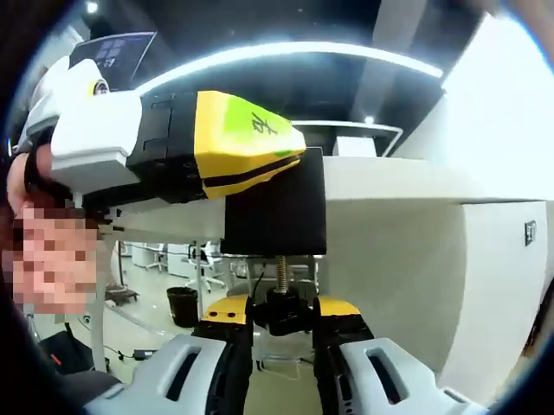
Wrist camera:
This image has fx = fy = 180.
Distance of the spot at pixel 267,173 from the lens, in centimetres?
7.8 cm
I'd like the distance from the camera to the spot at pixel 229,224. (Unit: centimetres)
8.6 cm
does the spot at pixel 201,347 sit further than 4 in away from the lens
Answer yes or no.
no
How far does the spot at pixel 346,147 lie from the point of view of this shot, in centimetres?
317.4 cm
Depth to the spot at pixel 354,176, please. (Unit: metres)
0.087 m
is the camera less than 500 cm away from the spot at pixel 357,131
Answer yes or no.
yes
